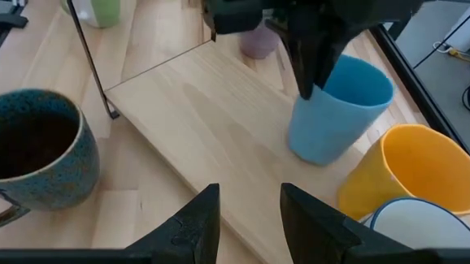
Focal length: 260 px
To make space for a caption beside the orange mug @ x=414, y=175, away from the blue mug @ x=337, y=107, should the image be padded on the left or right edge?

Right

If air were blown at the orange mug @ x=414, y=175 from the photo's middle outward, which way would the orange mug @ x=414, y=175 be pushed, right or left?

Right

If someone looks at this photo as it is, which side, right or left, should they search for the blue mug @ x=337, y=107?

Right

